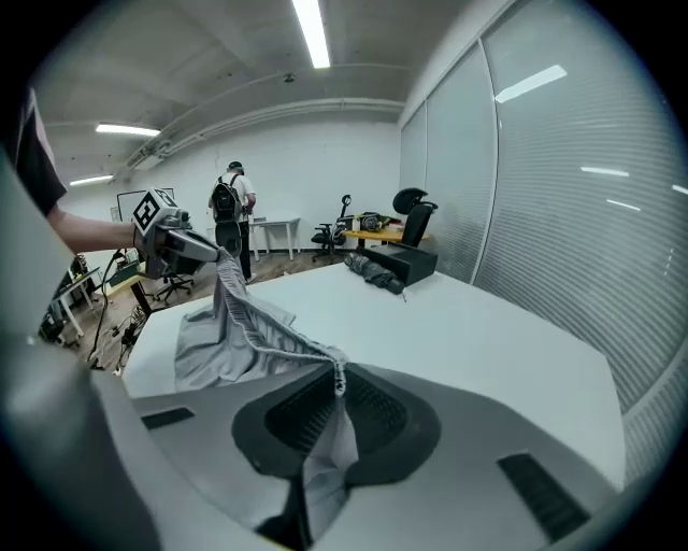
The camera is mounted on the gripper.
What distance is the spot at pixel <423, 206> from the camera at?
0.784m
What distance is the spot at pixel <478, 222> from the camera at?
0.863m
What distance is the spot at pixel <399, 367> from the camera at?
0.234m
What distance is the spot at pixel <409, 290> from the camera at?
0.472m
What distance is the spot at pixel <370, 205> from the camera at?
2.750m
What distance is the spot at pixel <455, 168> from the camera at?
1.024m
